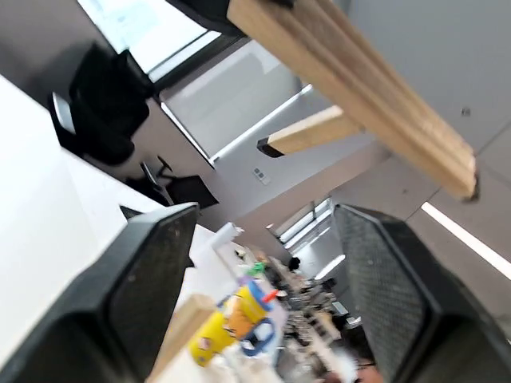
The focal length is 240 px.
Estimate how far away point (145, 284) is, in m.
0.07
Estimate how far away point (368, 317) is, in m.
0.08
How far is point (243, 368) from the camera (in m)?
0.65
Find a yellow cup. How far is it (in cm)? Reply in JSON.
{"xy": [242, 313], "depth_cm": 56.1}
